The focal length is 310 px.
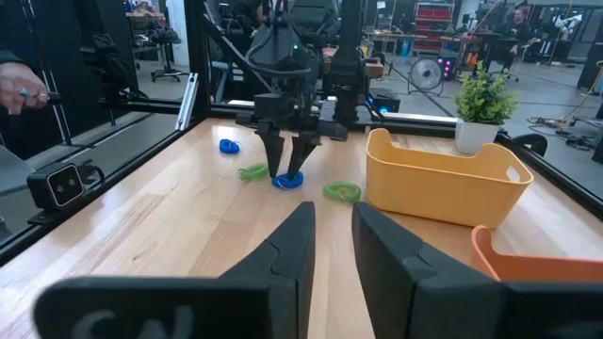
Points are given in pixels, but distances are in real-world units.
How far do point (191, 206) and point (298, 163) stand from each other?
16.9 centimetres

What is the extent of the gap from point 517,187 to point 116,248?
0.47 metres

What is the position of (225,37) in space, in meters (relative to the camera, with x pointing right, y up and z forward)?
(-0.184, 0.329, 0.751)

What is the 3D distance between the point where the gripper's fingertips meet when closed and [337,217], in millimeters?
315

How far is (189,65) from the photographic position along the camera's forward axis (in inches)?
29.35

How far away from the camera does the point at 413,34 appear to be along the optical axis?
11.947 ft

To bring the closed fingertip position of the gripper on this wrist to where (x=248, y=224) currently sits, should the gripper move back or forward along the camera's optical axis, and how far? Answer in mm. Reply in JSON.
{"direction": "forward", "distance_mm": 285}

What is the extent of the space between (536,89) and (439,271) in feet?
16.13

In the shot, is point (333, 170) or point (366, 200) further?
point (333, 170)

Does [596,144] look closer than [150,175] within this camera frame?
No

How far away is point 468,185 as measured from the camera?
0.38 m

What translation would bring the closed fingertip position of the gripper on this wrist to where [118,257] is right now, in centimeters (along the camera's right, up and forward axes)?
(-20.9, -7.7, 22.2)

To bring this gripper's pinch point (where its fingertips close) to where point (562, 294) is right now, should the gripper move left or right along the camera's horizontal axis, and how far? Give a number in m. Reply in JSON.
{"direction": "right", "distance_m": 0.019}

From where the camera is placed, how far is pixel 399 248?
71mm

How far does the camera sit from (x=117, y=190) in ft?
1.49

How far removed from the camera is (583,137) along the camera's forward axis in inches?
120.04

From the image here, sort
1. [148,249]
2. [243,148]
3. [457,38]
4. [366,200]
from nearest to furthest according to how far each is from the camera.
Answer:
[148,249] → [366,200] → [243,148] → [457,38]

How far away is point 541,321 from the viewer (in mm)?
34

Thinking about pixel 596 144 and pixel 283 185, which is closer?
pixel 283 185

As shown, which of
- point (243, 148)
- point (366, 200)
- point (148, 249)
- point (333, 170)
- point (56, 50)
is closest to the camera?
point (148, 249)

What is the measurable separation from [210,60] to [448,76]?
3.77 m

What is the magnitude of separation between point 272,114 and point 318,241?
0.18 m

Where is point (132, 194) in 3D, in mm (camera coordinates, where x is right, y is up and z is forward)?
(-246, -35, 445)

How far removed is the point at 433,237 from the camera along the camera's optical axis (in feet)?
1.28

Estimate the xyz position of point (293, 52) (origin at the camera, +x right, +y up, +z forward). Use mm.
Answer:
(-9, 152, 392)

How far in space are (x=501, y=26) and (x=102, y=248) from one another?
4.70 meters

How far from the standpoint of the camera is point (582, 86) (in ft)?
11.79
